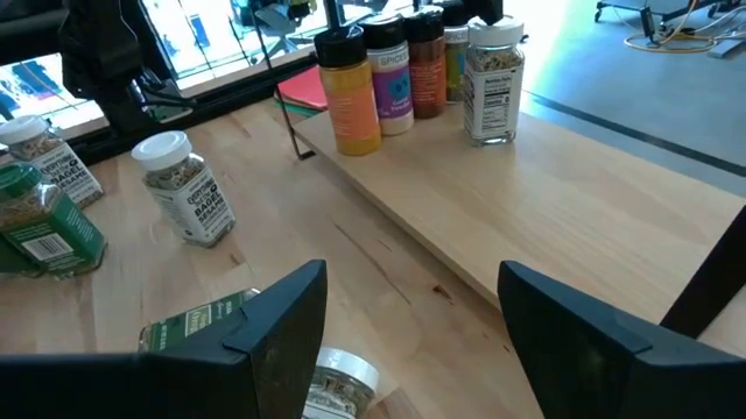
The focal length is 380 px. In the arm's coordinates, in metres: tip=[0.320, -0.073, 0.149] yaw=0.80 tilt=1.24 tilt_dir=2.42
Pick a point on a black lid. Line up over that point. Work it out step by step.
Black lid: pixel (340, 48)
Going straight down, the gripper lands: below the image
Offset right in the image ≈ -0.045 m
Offset up in the image ≈ 0.253 m
Image right, in the arm's axes = (cos(yaw), sin(yaw)) = (cos(0.80), sin(0.80)) = (0.697, 0.717)
Image up, in the arm's axes = (-sin(yaw), cos(yaw)) = (-0.717, 0.697)
Move = offset right · image right + offset up · image up = -0.045 · (0.697, 0.717) + 0.253 · (-0.717, 0.697) = (-0.213, 0.144) m
Goal = tip + move = (0.320, -0.073) + (-0.213, 0.144) = (0.107, 0.071) m
Distance to move = √((-0.213)² + 0.144²) = 0.257 m
Lined up before the move (within 0.02 m)? 0.257 ≥ 0.02, so no
